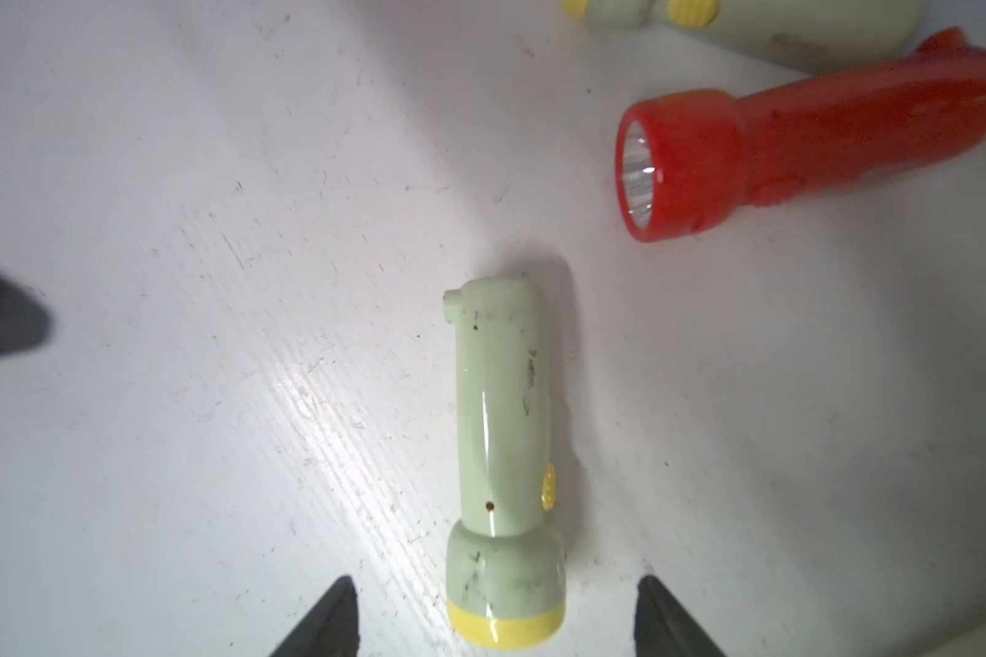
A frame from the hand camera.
How much does the wrist need to advance for the fingertips to be even with the pale green flashlight? Use metres. Roughly is fine.
The pale green flashlight: 0.06m.
